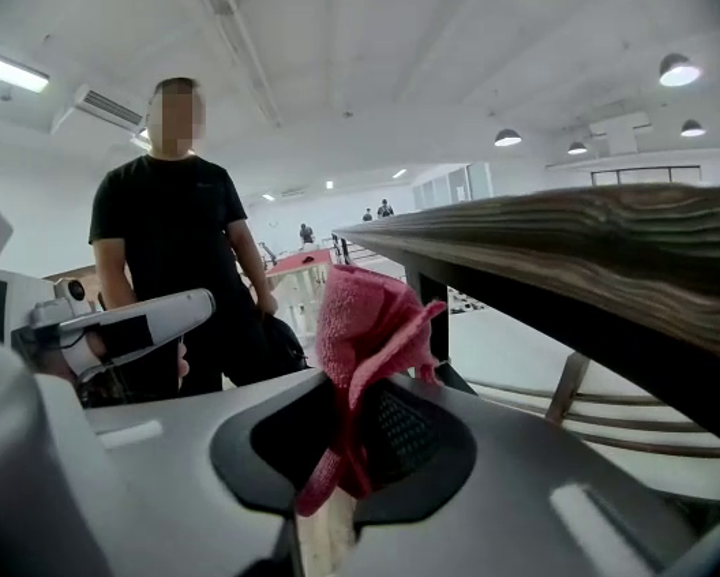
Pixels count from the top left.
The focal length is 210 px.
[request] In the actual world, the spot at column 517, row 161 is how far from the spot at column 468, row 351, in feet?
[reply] ~17.2 ft.
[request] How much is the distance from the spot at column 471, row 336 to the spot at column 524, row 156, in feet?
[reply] ~16.9 ft.
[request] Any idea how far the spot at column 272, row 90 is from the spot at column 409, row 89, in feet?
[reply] ~7.5 ft.
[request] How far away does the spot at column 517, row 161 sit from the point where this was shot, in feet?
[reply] ~13.4 ft.
